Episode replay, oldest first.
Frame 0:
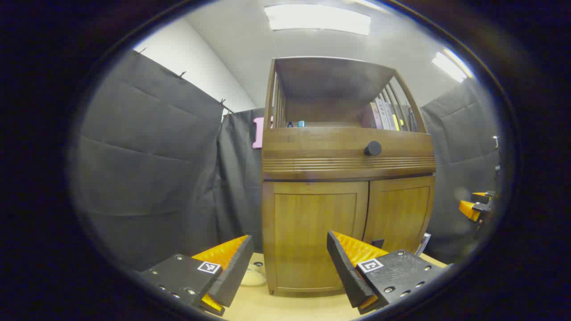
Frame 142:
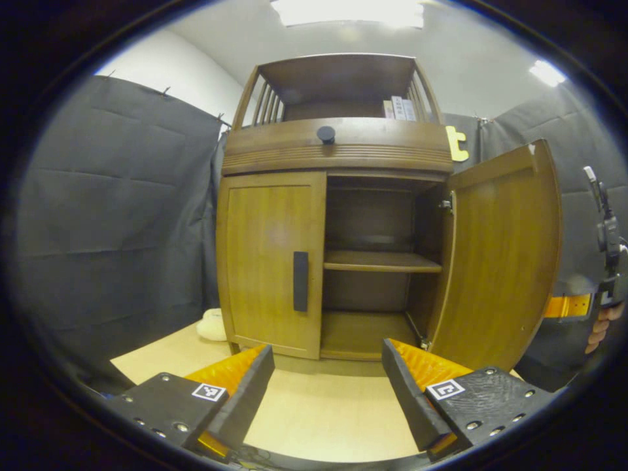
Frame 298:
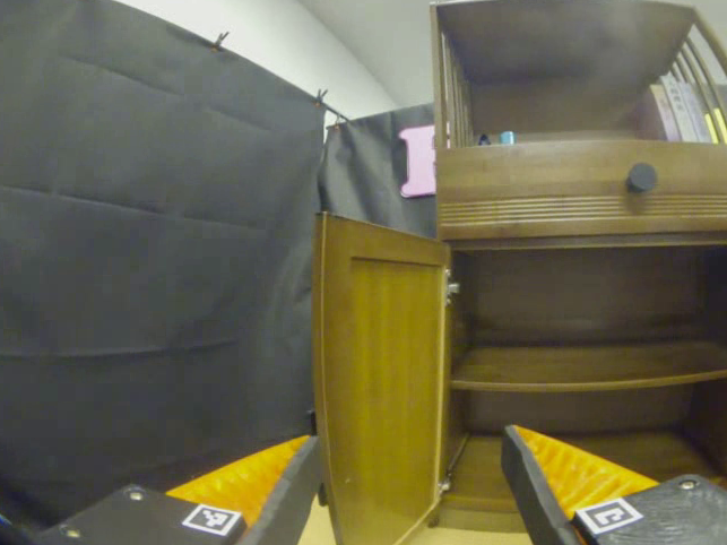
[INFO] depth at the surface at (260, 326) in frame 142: 0.523 m
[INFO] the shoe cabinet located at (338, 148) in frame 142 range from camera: 0.455 m
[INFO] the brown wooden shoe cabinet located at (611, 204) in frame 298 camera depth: 0.430 m
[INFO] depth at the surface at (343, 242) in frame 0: 0.111 m
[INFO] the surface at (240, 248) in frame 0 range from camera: 0.107 m
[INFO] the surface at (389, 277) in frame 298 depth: 0.387 m
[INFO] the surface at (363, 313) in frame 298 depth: 0.344 m
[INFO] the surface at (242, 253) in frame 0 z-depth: 0.104 m
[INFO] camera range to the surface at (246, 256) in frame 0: 0.113 m
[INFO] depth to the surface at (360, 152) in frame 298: 1.433 m
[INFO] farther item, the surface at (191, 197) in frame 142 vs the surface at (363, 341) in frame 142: The surface at (191, 197) in frame 142
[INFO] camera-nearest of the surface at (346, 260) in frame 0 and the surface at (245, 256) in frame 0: The surface at (346, 260) in frame 0
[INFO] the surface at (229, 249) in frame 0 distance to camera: 0.102 m
